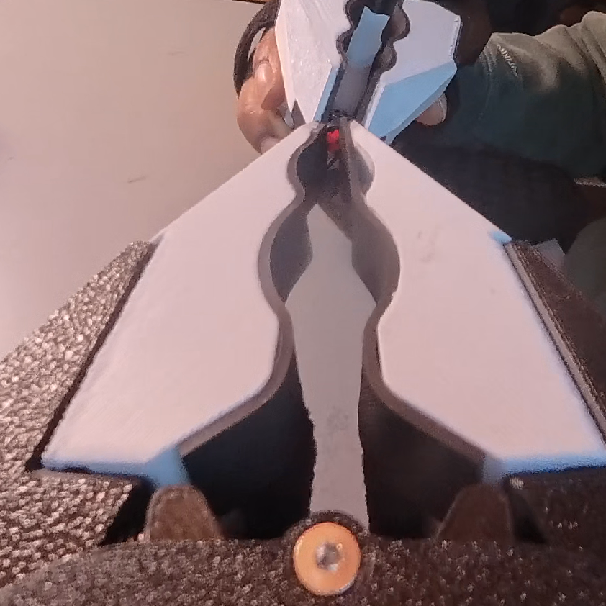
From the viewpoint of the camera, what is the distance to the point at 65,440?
7.2 centimetres

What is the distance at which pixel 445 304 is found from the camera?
0.085 meters

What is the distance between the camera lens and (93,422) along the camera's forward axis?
0.074m

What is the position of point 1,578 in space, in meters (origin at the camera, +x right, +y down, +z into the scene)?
(-0.028, 0.025, 0.062)

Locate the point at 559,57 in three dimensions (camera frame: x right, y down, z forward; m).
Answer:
(0.175, -0.167, 0.357)

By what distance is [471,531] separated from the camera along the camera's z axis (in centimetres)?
6.2

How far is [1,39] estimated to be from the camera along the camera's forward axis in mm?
464

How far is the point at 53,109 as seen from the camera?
0.399 metres

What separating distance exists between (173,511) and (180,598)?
0.41 inches

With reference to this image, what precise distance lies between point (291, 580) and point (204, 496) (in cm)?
1.8

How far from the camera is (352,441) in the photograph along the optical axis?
0.249m

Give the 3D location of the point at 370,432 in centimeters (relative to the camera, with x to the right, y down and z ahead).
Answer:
(2.7, 4.7, 23.7)

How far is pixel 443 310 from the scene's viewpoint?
84 millimetres

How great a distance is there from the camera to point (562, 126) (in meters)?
0.366
